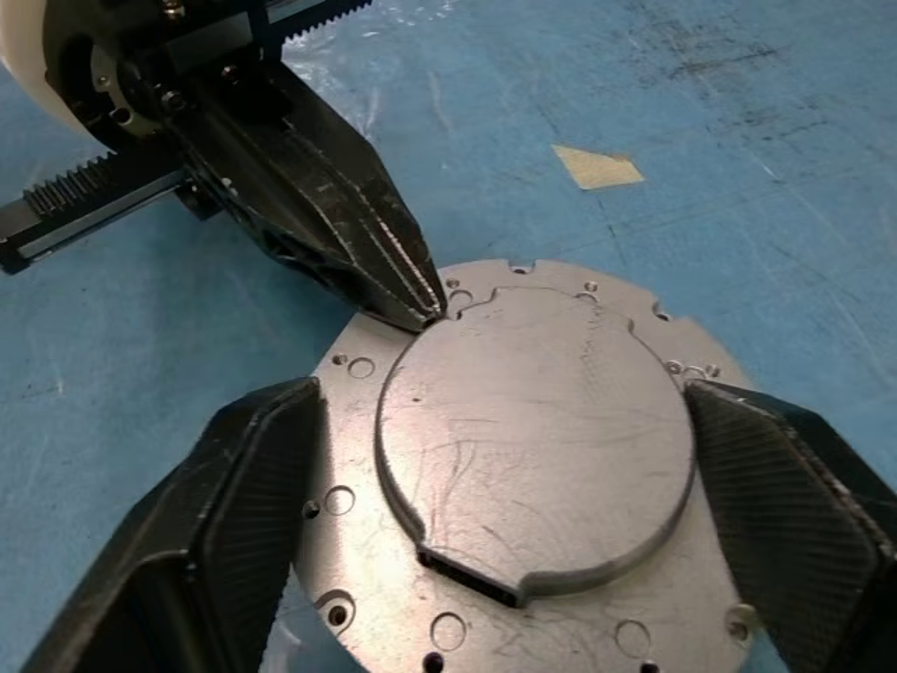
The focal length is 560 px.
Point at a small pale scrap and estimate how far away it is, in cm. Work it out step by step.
Position in the image: (596, 171)
Edges: (565, 166), (642, 179)
Span in pixels = sqrt((642 - 565)^2 + (179 - 166)^2) = 78 px
True span: about 2.9 cm
Depth = focal length * true span / span in pixels = 560 * 2.9 / 78 = 20.8 cm
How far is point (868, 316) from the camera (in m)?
0.162
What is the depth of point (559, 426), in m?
0.090
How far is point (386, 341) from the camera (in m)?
0.109
